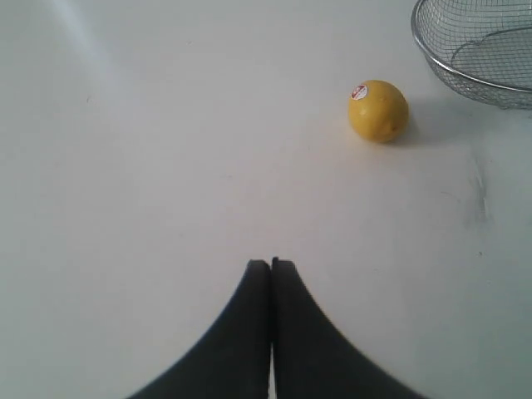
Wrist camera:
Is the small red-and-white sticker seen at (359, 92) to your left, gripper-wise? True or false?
false
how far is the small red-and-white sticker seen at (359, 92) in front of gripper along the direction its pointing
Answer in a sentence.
Along where the gripper points, the separation between its tips and the small red-and-white sticker seen at (359, 92) is 302 mm.
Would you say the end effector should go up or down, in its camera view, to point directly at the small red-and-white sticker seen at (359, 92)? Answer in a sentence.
Going by the hand-eye camera, the hand must shift toward the small red-and-white sticker seen at (359, 92) up.
